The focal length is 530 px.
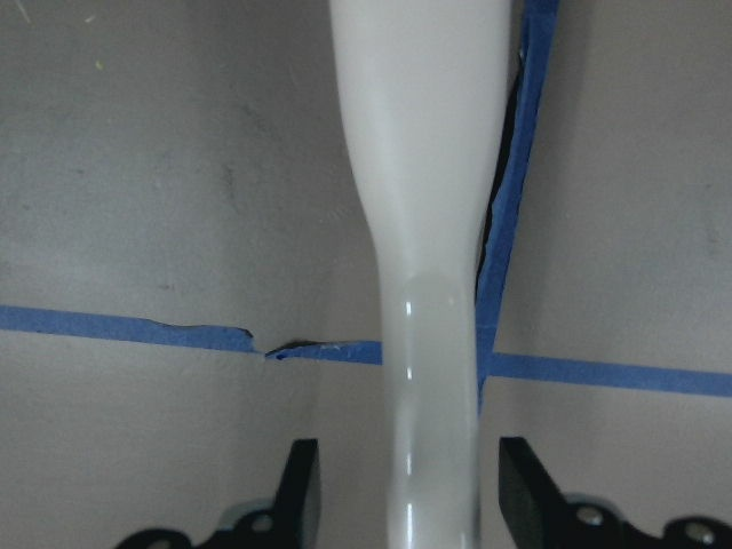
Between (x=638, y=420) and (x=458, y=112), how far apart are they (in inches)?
6.06

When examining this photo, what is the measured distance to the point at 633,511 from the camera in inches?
8.69

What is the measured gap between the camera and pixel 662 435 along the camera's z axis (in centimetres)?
20.7

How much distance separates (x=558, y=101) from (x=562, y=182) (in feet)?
0.084

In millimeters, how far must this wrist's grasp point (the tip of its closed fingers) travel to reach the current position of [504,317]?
64

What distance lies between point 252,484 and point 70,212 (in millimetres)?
128

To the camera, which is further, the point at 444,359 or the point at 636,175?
the point at 636,175

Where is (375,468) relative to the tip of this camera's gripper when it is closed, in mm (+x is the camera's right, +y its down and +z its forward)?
(-9, 21, 56)

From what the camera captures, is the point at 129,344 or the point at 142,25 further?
the point at 129,344

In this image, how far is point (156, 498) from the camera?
0.225 metres

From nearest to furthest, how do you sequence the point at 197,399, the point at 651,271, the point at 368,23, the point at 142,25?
the point at 368,23 < the point at 142,25 < the point at 651,271 < the point at 197,399

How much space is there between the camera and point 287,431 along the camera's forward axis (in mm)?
212

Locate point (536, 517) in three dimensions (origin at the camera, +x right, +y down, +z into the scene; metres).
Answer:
(0.039, 0.055, 0.122)

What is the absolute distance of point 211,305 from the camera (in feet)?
0.633

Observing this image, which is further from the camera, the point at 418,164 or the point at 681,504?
the point at 681,504

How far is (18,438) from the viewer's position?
21.7cm

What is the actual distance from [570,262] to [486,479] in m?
0.097

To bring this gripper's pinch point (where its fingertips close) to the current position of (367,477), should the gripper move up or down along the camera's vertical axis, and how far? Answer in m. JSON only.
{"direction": "down", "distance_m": 0.025}

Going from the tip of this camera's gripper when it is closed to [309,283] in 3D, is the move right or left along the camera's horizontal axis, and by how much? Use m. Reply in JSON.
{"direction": "left", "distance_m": 0.033}

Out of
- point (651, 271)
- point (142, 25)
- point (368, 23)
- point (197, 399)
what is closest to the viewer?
point (368, 23)

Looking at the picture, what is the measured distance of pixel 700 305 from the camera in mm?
187

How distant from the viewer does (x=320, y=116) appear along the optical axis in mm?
168

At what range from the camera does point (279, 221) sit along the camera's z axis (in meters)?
0.181

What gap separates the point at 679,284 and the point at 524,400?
0.069m

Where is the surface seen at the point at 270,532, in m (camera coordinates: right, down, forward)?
(-0.020, 0.052, 0.107)

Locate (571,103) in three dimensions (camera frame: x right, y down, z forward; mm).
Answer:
(63, -54, 164)

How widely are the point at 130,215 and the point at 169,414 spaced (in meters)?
0.081
